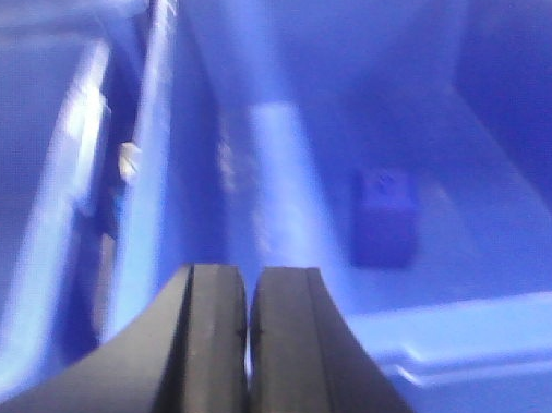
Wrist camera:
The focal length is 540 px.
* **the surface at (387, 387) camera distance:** 8 cm
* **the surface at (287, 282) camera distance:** 11 cm
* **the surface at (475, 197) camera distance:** 51 cm
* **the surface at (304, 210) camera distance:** 51 cm
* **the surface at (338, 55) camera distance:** 62 cm
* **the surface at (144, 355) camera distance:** 8 cm
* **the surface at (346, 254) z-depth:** 46 cm
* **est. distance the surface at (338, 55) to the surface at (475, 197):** 22 cm
